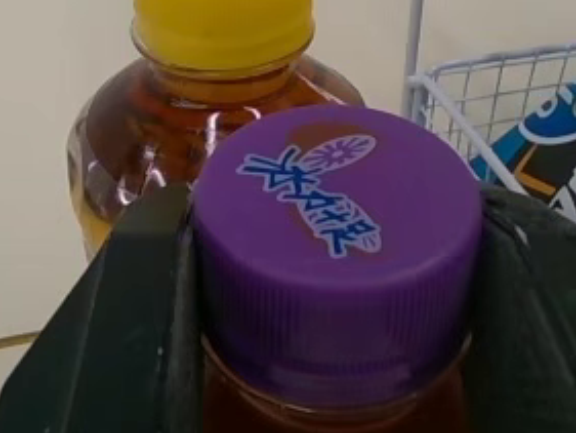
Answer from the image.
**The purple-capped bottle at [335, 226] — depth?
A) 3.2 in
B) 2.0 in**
A

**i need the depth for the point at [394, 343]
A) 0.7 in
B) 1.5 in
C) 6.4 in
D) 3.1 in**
D

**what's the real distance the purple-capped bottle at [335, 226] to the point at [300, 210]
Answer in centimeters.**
0.4 cm.

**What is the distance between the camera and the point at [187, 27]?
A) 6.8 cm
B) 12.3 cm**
B

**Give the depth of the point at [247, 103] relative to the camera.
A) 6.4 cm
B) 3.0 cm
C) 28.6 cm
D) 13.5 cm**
D

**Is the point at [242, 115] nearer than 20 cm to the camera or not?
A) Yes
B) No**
A

